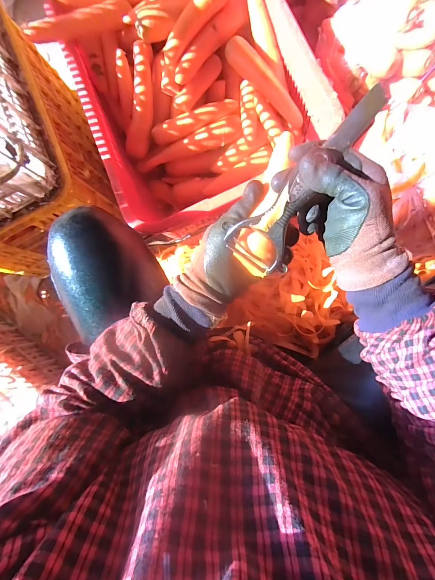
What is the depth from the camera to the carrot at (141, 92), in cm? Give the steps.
Opposite edges: (146, 43), (137, 159)
Actual size across the view ≈ 25.4 cm
Size in the image = √((146 − 137)² + (159 − 43)²) = 116 px
Focal length ≈ 290 px
Depth = focal length × actual size ÷ size in the image = 290 × 25.4 ÷ 116 = 63.5 cm
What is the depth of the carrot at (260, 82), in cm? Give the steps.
Opposite edges: (228, 41), (302, 126)
Actual size across the view ≈ 22.5 cm
Size in the image = √((302 − 228)² + (126 − 41)²) = 113 px
Depth = focal length × actual size ÷ size in the image = 290 × 22.5 ÷ 113 = 57.7 cm
